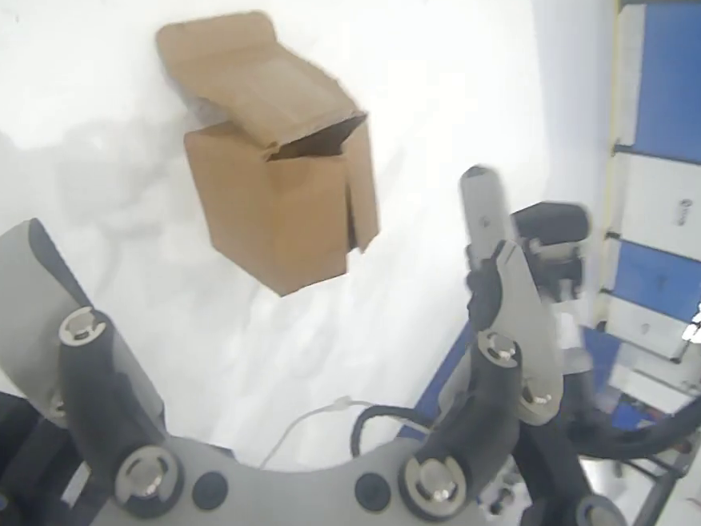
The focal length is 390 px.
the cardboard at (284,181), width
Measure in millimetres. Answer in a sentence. The width across the cardboard at (284,181) works out to 104 millimetres.
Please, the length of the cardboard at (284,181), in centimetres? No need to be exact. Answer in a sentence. Physically, the cardboard at (284,181) is about 16 centimetres in length.
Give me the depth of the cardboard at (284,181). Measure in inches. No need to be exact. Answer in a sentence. From the viewpoint of this photo, the cardboard at (284,181) is 7 inches away.
